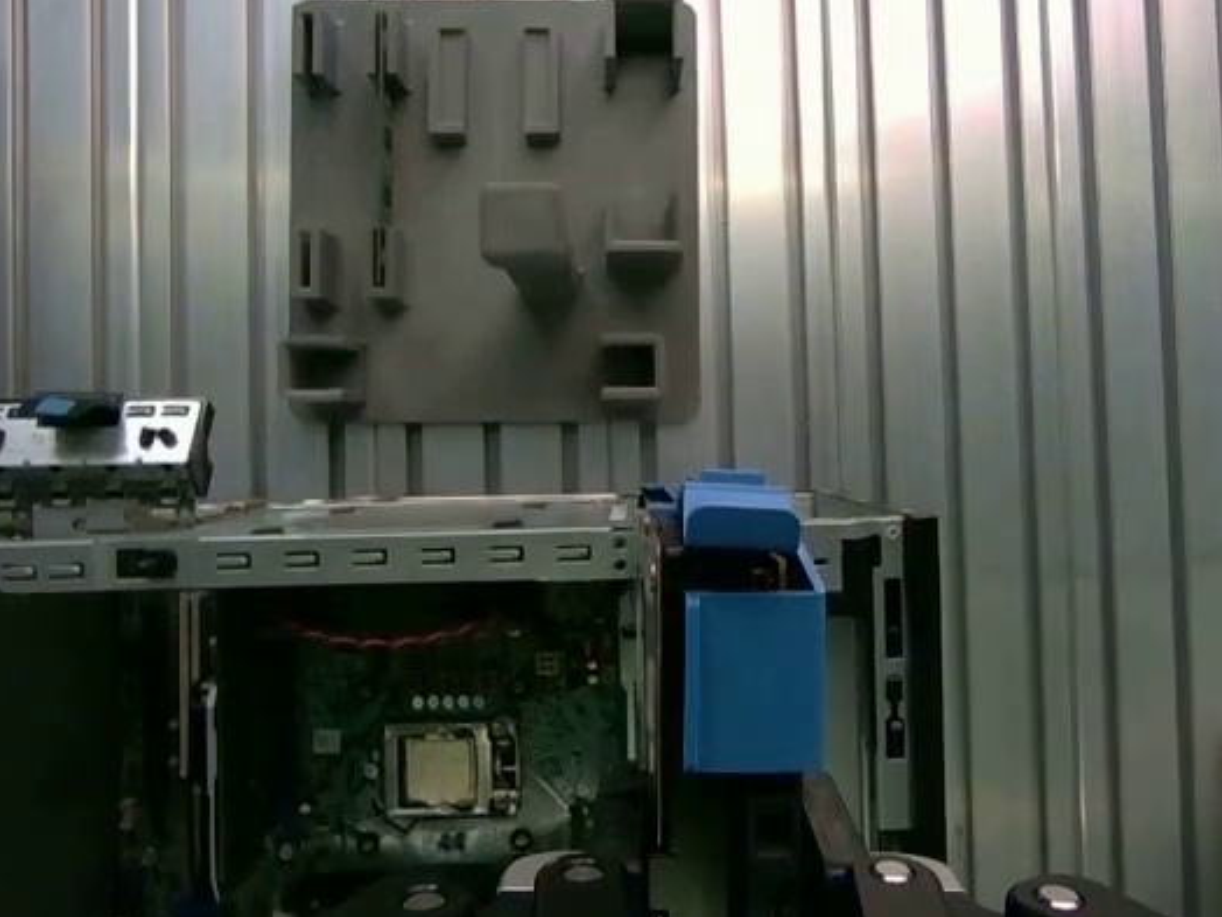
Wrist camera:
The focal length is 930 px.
- For my lab report, what is the width of the matte grey moulded holder? Roughly is fine.
- 21 cm.
- Tell me the distance from the viewpoint to the matte grey moulded holder. Roughly is fine.
- 33 cm.
